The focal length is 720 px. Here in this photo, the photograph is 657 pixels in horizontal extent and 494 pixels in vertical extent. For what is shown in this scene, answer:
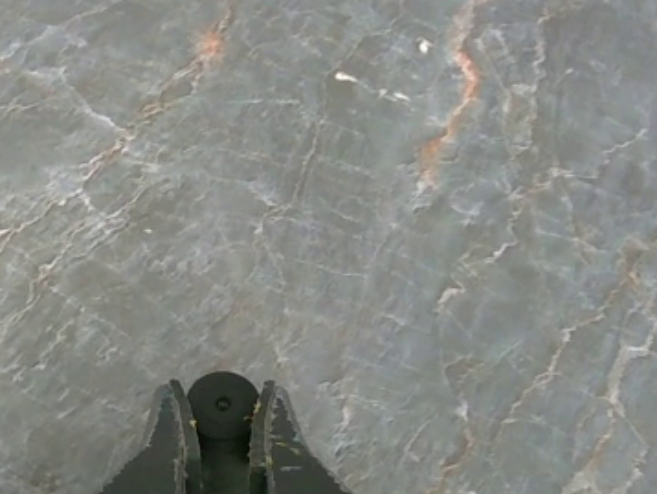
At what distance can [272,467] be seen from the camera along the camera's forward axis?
3.93 inches

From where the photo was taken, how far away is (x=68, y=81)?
0.27 metres

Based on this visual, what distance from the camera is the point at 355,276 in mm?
248

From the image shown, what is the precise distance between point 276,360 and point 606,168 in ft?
0.57

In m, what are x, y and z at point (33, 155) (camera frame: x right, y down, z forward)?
(-0.103, -0.032, 0.244)

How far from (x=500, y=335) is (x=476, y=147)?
8.7 cm

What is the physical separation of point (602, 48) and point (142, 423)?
0.939 feet

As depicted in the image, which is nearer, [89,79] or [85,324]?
[85,324]

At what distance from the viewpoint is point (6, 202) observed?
0.754 ft

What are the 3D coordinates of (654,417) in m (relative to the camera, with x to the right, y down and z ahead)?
(0.106, 0.057, 0.245)

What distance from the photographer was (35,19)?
0.934 feet

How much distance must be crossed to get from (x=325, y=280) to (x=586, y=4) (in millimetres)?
231

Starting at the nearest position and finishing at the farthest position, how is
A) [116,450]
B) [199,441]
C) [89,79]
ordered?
[199,441] < [116,450] < [89,79]

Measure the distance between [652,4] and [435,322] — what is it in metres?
0.25

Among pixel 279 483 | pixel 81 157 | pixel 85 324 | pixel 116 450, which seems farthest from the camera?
pixel 81 157

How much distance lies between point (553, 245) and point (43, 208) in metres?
0.18

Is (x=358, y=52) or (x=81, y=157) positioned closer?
(x=81, y=157)

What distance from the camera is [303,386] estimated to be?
218mm

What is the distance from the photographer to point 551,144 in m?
0.32

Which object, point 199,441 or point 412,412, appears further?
point 412,412

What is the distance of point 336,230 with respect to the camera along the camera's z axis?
0.847ft

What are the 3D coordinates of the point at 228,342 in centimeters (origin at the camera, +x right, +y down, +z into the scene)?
(-3.1, 3.0, 22.0)

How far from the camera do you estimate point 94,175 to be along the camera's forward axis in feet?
0.81
